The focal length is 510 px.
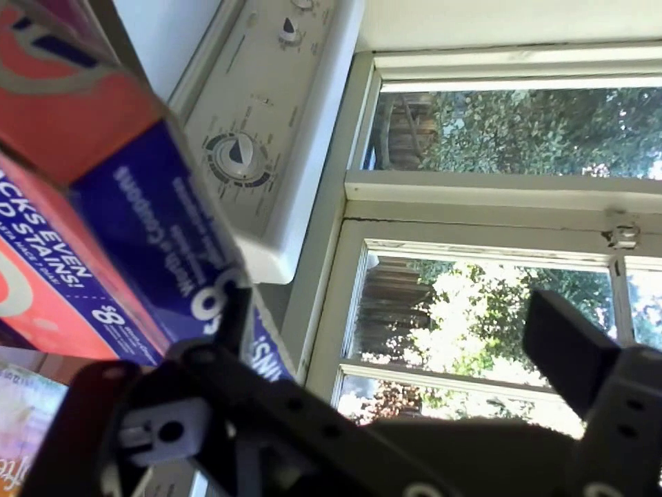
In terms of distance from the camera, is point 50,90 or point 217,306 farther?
point 217,306

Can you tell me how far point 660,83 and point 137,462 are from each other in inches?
53.82

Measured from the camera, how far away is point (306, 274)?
2.899 ft

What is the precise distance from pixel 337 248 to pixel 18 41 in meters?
0.861

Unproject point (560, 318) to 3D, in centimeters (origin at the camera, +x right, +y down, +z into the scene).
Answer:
(6.3, 1.9, 14.5)

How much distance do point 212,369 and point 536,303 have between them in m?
0.101

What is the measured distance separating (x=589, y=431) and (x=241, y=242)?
0.544 metres

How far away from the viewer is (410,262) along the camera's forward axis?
996 mm

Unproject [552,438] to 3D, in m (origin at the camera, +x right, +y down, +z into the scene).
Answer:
(0.040, 0.034, 0.095)

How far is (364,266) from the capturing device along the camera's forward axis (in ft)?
3.170

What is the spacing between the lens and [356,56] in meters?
1.231

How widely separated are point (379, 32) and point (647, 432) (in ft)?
4.025

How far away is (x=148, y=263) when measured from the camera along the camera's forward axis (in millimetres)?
126

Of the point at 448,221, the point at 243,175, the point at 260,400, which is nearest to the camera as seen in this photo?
the point at 260,400

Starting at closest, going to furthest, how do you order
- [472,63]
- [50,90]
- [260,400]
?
[260,400] → [50,90] → [472,63]

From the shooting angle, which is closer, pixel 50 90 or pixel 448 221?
pixel 50 90

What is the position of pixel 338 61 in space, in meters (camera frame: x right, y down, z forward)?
(0.012, -0.318, 0.868)

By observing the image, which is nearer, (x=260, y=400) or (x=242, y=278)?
(x=260, y=400)

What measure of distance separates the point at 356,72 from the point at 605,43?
0.542 metres

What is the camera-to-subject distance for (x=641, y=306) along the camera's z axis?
0.898m

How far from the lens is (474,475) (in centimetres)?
8.5

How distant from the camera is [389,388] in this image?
2.731 feet

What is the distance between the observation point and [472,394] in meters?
0.811
